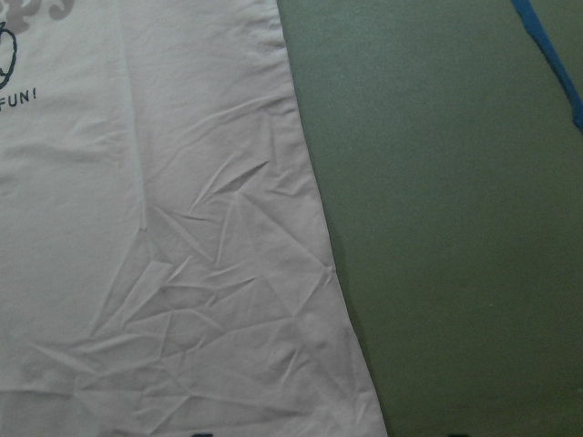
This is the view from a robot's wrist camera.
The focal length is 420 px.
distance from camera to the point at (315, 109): 274mm.
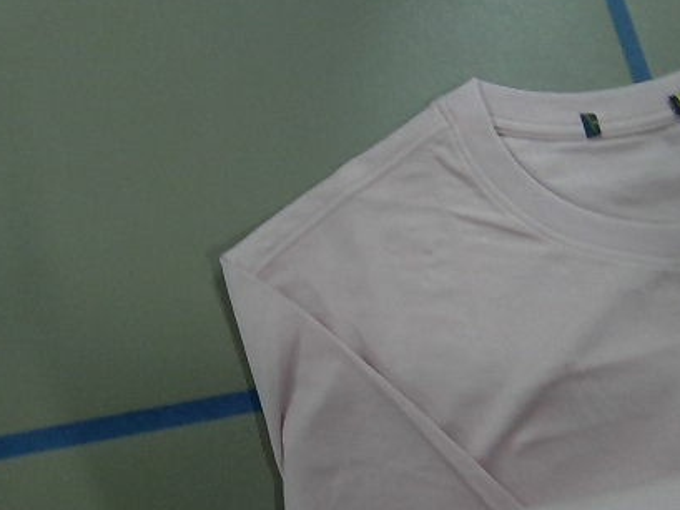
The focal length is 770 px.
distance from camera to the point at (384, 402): 346mm.
